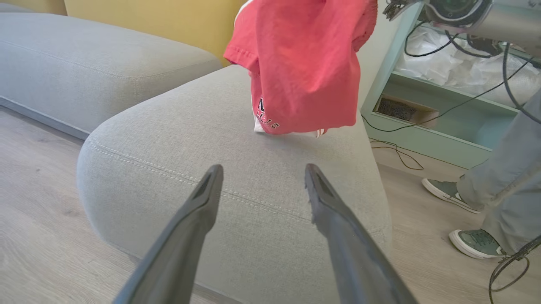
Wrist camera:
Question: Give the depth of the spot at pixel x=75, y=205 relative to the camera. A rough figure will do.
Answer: Roughly 563 millimetres.

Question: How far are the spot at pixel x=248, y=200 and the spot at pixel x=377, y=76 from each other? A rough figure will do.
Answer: Looks like 1261 millimetres.

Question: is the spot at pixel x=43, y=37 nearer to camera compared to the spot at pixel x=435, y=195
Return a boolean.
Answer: true

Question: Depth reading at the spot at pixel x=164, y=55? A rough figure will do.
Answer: The spot at pixel x=164, y=55 sits about 724 millimetres away.

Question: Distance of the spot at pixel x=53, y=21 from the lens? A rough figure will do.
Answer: I'd estimate 866 millimetres.

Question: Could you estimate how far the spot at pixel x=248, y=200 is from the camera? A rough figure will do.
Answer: Maybe 284 millimetres.

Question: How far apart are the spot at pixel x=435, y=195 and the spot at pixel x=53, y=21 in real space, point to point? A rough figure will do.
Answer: Close to 1956 millimetres.

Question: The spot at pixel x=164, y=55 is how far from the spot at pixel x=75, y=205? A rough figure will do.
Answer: Around 545 millimetres.

